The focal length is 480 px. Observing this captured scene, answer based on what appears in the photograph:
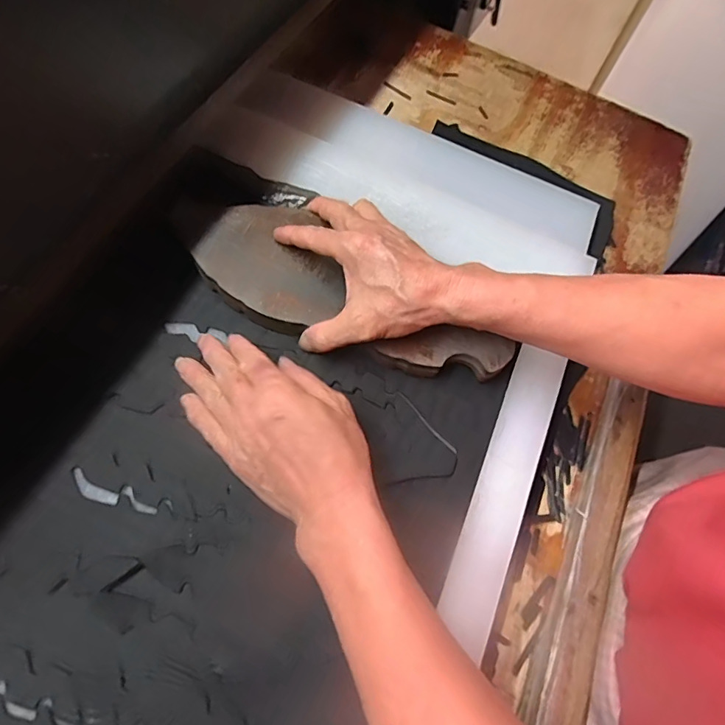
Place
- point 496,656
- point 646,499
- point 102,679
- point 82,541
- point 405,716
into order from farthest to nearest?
point 646,499 → point 496,656 → point 82,541 → point 102,679 → point 405,716

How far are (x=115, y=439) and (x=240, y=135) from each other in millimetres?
324

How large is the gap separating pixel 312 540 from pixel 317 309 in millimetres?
176

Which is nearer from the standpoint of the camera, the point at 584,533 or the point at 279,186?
the point at 584,533

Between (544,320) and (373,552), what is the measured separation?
194 millimetres

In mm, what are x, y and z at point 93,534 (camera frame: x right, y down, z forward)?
(-177, 114, 315)

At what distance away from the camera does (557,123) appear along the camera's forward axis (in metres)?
0.620

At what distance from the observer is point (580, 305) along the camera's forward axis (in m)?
0.329

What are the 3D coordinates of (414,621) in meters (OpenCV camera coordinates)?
(0.028, 0.139, 0.257)

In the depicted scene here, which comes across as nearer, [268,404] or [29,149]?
[268,404]

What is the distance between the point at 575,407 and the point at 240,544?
0.322 metres

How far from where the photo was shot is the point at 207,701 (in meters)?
0.284

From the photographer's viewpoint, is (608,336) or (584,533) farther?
(584,533)

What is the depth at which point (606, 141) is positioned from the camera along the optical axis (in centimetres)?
61.1

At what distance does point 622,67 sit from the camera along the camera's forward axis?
1.462 meters

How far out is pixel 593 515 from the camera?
387mm

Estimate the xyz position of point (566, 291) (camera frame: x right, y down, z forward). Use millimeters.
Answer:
(143, -50, 334)

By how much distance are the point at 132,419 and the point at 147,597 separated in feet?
0.403

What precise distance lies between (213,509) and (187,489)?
0.023 m

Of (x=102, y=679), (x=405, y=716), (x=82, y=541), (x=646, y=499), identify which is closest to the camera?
(x=405, y=716)

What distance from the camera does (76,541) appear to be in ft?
1.022

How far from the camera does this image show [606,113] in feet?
2.064

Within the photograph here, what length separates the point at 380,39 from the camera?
26.10 inches
